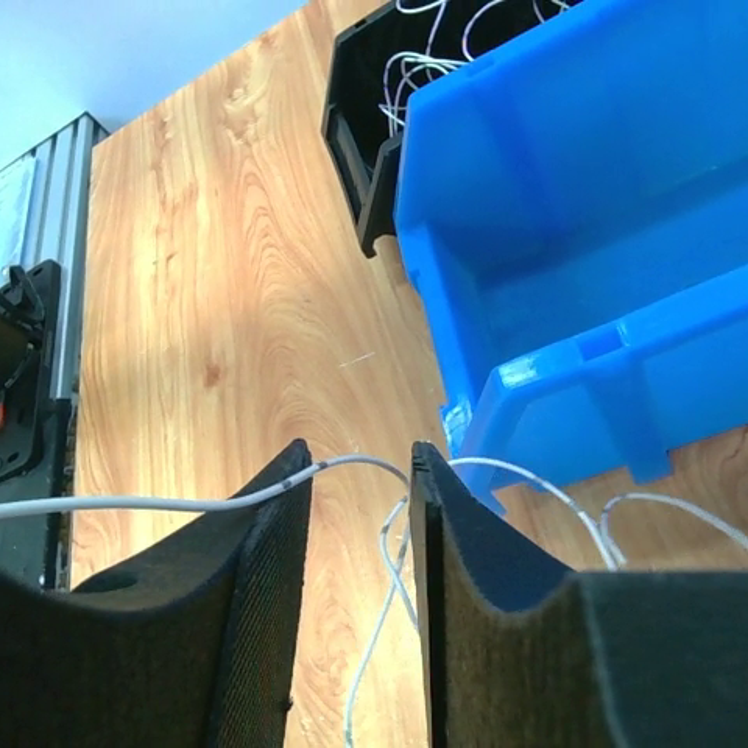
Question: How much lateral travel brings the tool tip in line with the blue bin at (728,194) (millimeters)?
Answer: Maybe 165 millimeters right.

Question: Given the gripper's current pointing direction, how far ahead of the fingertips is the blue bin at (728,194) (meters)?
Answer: 0.187 meters forward.

